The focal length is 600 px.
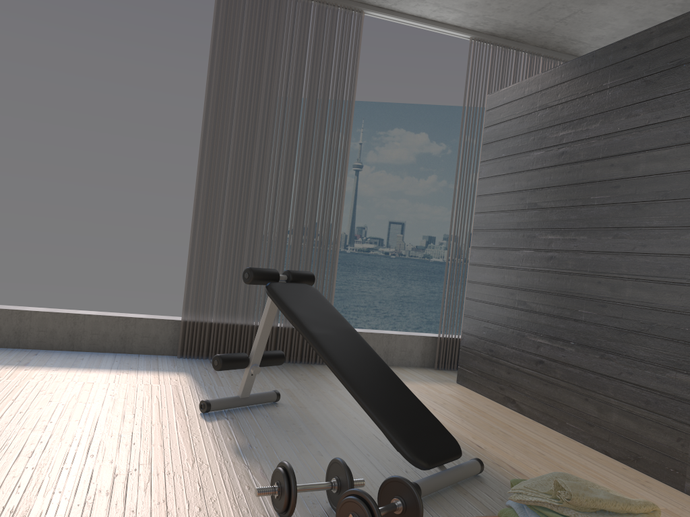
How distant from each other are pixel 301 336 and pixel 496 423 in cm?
168

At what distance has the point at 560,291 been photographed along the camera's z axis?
11.2 ft

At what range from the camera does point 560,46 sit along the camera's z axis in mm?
4961

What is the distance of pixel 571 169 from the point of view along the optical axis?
343 cm

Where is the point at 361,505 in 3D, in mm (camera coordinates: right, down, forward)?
(47, 699, 1693)

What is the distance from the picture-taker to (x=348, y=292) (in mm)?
34382

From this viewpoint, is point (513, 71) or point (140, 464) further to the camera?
point (513, 71)

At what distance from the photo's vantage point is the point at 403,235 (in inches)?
1330

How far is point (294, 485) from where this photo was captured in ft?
6.06

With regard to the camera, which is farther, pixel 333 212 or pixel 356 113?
pixel 356 113

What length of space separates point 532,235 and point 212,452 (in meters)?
2.33

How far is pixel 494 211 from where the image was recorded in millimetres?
4155

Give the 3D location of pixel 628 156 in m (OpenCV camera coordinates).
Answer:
(1.44, -0.52, 3.03)

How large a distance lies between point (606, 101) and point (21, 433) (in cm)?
322

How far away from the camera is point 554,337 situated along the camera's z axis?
135 inches

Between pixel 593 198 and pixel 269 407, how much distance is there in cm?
208

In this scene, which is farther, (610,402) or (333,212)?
(333,212)

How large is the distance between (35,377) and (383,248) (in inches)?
1219

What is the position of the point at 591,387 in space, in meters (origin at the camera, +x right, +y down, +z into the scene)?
(1.28, 0.67, 3.11)

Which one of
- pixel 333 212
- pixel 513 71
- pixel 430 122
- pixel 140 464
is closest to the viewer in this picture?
pixel 140 464

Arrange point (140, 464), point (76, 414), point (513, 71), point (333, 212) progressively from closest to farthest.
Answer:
point (140, 464)
point (76, 414)
point (333, 212)
point (513, 71)

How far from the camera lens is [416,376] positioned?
177 inches

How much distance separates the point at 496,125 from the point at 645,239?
65.6 inches
